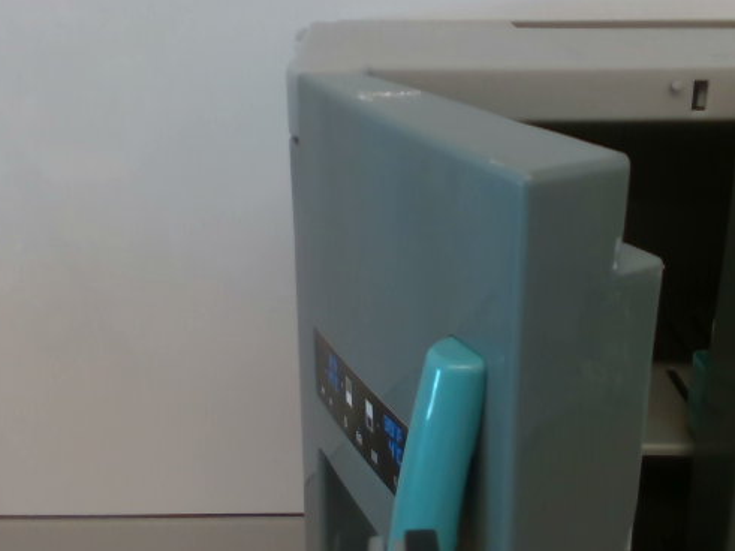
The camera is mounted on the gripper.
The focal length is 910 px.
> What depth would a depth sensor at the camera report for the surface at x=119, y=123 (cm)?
55.7
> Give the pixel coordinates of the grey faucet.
Not in frame
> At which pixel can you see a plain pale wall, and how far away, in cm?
x=101, y=211, 57.0 cm
